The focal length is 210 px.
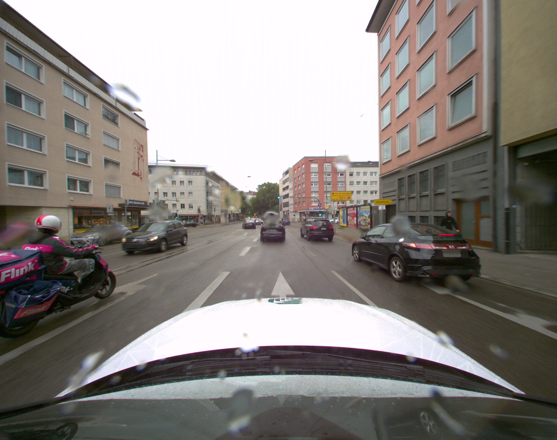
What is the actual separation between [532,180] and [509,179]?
2.67 ft

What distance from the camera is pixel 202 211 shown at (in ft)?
182

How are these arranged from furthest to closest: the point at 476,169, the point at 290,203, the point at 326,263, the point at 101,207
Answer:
the point at 290,203 → the point at 101,207 → the point at 476,169 → the point at 326,263

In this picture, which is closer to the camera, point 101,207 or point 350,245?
point 350,245

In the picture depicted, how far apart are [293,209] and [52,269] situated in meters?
72.0

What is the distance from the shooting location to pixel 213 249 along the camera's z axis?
11208mm

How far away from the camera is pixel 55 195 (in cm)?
1758

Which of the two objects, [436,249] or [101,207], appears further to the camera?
[101,207]

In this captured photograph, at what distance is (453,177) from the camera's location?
34.8ft

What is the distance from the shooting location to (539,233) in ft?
25.9

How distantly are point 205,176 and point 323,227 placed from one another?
48.8m

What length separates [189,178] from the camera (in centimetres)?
5418

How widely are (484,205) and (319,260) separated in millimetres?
7988

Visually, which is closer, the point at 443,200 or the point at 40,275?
the point at 40,275

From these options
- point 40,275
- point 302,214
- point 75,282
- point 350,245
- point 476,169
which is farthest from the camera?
point 302,214

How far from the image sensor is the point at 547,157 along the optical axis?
7.87 metres

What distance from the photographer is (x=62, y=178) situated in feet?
59.3

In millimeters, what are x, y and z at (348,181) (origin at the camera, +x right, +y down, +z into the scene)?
(19364, -10808, 61384)

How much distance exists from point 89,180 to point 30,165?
512cm

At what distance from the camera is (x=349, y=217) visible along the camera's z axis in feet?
90.2

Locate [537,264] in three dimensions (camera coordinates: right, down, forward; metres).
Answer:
(7.70, 1.36, 6.29)

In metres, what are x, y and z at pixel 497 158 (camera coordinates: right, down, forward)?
(8.61, -2.38, 8.36)

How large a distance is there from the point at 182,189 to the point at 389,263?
5664cm
